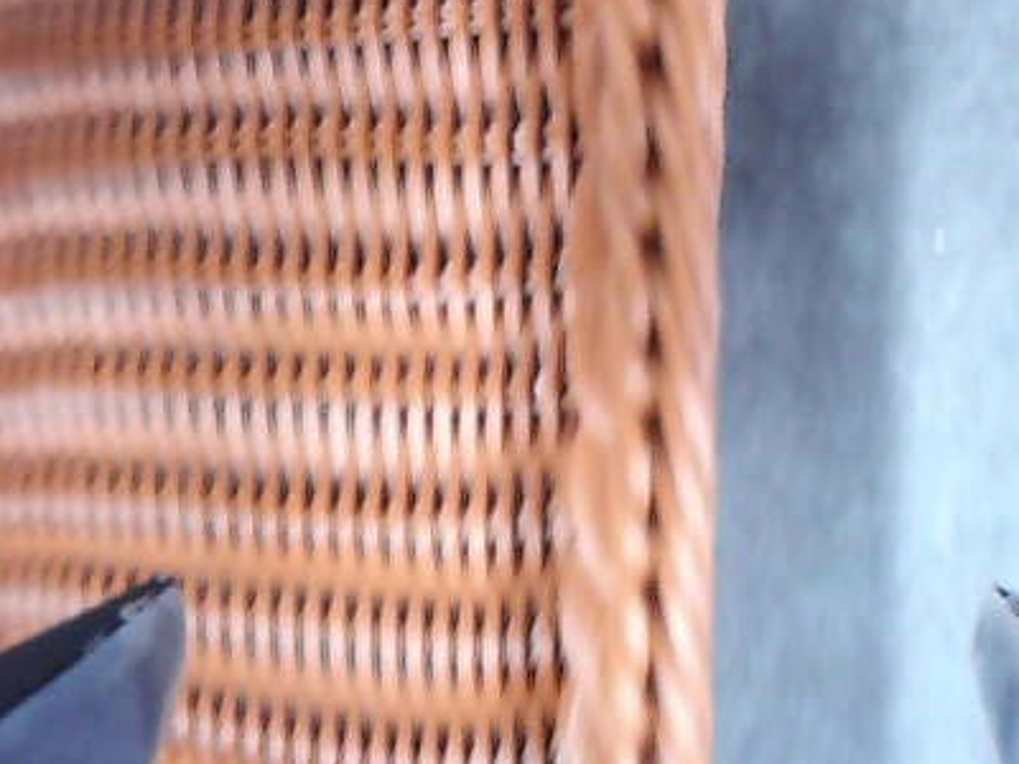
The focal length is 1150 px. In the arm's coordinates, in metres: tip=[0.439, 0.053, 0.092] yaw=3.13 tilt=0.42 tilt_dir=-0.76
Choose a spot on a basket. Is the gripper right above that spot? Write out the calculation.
Basket: pixel (245, 136)
Going straight down, the gripper lands at: (725, 504)
Error right in the picture ≈ -0.086 m
Error up in the picture ≈ 0.064 m
Picture right, in the arm's axes = (cos(yaw), sin(yaw)) = (cos(3.13), sin(3.13)) = (-1.000, 0.012)
Picture up, in the arm's axes = (-sin(yaw), cos(yaw)) = (-0.012, -1.000)
Move = error right × picture right + error up × picture up = -0.086 × (-1.000, 0.012) + 0.064 × (-0.012, -1.000) = (0.085, -0.065) m
Target = tip + move = (0.439, 0.053) + (0.085, -0.065) = (0.524, -0.012) m
Distance to move = √(0.085² + (-0.065)²) = 0.107 m
Lined up (within 0.02 m)? 0.107 ≥ 0.02, so no
